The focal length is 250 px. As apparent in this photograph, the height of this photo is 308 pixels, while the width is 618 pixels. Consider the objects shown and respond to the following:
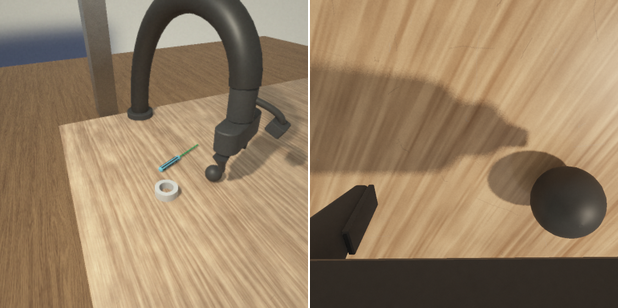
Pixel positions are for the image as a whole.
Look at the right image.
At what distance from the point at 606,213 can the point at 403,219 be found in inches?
5.45

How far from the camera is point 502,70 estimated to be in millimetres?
130

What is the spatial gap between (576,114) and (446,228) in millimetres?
112

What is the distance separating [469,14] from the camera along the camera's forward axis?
0.119m

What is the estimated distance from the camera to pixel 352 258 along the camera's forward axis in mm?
191

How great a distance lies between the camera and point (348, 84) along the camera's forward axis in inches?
5.25

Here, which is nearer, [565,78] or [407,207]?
[565,78]

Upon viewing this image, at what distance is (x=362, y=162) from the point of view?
15.4 centimetres

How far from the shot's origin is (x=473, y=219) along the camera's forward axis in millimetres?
174

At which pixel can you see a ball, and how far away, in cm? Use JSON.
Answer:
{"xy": [568, 201], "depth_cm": 12.3}

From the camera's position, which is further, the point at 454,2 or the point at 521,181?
the point at 521,181

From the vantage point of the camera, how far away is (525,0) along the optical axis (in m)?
0.116

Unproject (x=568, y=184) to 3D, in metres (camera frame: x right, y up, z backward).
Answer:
(0.053, -0.015, -0.126)

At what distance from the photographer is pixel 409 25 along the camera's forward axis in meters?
0.121

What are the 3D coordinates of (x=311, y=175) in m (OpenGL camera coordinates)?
(-0.096, -0.013, -0.158)

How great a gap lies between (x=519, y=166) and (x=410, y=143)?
67mm

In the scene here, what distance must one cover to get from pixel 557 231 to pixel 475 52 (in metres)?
0.101

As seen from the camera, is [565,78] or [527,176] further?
[527,176]
